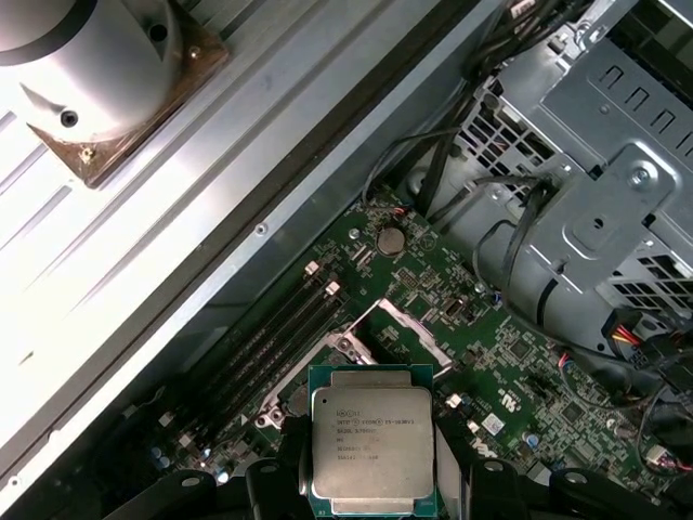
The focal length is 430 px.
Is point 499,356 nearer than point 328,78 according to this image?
Yes

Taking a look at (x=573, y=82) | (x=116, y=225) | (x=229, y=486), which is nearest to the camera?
(x=229, y=486)

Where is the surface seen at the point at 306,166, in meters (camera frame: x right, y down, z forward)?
(-0.016, -0.040, 0.173)

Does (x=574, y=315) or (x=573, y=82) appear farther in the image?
(x=574, y=315)

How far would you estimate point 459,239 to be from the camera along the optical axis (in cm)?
33.3

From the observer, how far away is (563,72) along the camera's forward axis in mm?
237

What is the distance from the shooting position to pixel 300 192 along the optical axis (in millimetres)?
171

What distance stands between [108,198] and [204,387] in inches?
6.51

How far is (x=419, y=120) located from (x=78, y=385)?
0.820 feet

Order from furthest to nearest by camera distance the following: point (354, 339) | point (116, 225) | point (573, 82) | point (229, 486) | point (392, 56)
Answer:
point (116, 225)
point (354, 339)
point (573, 82)
point (392, 56)
point (229, 486)

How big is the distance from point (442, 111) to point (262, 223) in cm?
20.0

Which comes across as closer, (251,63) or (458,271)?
(458,271)

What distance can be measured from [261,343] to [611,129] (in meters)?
0.262

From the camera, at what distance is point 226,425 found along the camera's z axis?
0.311 metres

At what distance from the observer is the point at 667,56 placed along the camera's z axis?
0.237 meters

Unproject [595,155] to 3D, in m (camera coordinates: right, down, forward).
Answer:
(0.141, -0.063, 0.240)

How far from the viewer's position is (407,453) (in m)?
0.144

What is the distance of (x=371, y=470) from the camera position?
14.4cm

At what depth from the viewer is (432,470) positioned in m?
0.142

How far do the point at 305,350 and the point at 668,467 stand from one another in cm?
27.2

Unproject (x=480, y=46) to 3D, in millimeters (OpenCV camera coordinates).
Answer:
(78, -128, 247)

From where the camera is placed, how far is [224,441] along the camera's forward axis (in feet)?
1.018

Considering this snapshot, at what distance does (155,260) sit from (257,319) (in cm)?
9.4
